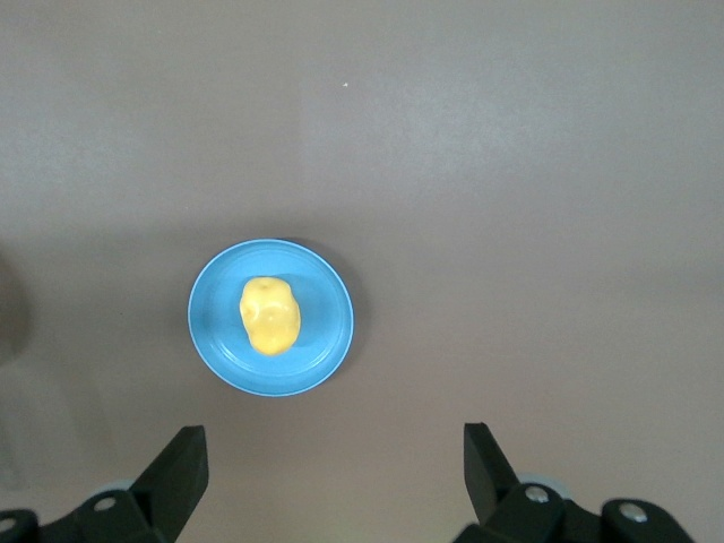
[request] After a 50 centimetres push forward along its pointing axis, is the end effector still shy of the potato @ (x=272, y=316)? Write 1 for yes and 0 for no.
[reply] 0
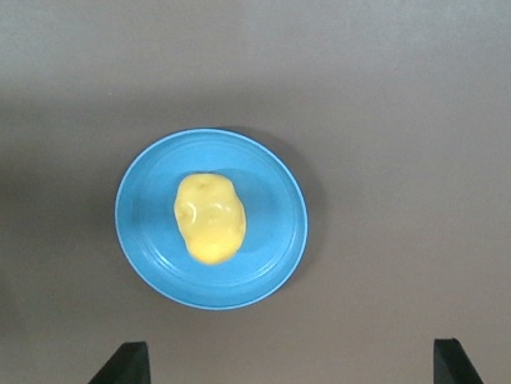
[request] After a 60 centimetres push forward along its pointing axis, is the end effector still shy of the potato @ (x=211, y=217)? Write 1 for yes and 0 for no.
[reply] 0
